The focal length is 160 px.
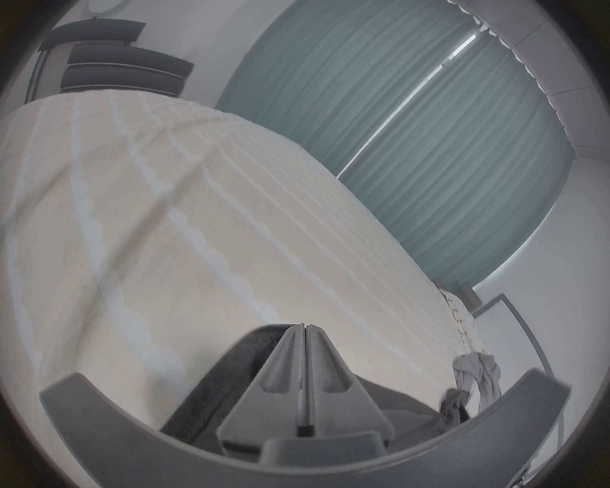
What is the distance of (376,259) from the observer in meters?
0.415

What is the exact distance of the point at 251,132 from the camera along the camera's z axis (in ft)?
1.589

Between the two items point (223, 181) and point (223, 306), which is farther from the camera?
point (223, 181)

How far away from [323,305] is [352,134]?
4.827 feet

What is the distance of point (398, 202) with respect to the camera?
1.248 metres

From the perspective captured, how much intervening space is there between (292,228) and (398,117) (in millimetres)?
1479

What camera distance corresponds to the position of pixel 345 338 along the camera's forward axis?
16.1 centimetres

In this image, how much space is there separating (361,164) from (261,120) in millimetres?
1112

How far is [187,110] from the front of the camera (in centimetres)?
28.3

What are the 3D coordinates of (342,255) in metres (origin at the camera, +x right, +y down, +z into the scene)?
(0.069, 0.020, 0.290)

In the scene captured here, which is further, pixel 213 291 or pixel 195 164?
pixel 195 164

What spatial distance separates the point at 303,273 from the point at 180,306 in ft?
0.426

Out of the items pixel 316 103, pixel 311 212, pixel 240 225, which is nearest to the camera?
pixel 240 225

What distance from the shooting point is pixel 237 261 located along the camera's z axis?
14.1cm

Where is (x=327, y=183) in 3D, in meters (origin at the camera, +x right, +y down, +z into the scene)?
(0.094, -0.256, 0.662)

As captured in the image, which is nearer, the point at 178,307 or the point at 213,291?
the point at 178,307

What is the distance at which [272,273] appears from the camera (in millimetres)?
160

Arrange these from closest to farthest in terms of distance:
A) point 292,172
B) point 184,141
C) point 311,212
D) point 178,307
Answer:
point 178,307 → point 184,141 → point 311,212 → point 292,172

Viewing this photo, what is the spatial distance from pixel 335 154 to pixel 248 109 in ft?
3.664

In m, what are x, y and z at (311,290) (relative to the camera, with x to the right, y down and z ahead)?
(0.008, 0.051, 0.179)

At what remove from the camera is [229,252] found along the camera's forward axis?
0.141m

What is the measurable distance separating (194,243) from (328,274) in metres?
0.165

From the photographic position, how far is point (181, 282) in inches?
3.82
